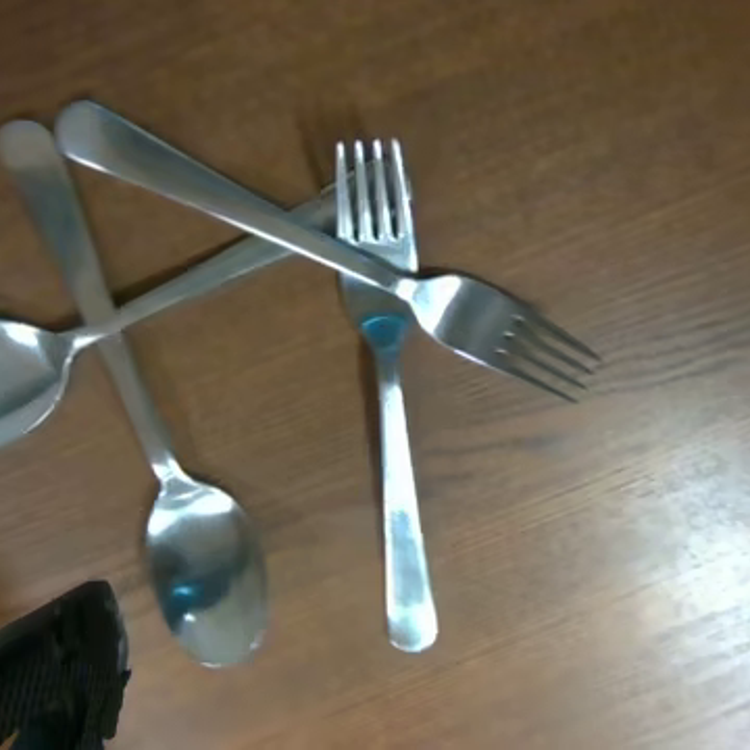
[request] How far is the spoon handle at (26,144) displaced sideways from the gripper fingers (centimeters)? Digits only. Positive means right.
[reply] -13.6
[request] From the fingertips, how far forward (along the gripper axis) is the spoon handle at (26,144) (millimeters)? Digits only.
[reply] 153
